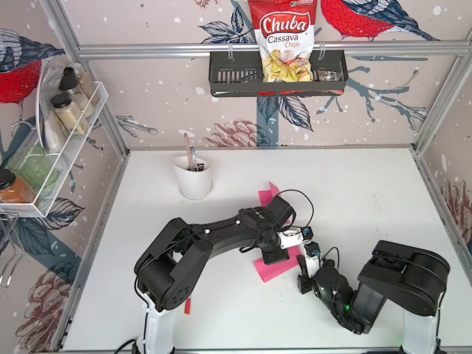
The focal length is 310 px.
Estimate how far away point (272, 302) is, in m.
0.857
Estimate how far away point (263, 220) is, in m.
0.710
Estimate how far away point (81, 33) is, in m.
0.915
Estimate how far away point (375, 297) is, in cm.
60.3
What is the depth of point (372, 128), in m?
1.240
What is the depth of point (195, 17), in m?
0.904
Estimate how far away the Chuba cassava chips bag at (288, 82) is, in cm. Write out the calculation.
Real size ≈ 14.4 cm
Endpoints: (263, 83), (313, 82)
Apparent size = √((313 − 263)² + (83 − 82)²) = 50 px
Distance from the camera = focal length × real size ÷ apparent size = 310 × 14.4 ÷ 50 = 89.3 cm
